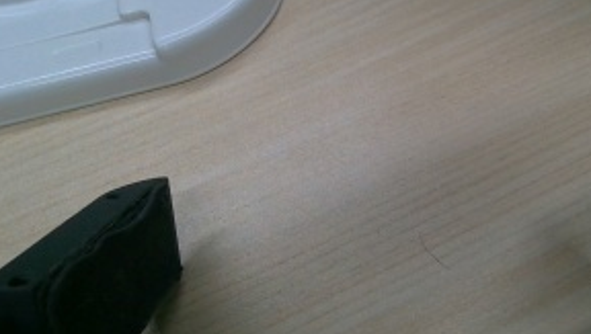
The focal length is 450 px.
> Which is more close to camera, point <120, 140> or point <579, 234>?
Pretty sure it's point <579, 234>.
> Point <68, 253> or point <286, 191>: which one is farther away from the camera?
Farther: point <286, 191>
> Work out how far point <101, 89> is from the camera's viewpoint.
Its depth is about 127 mm.
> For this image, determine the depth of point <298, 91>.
It's 126 mm away.
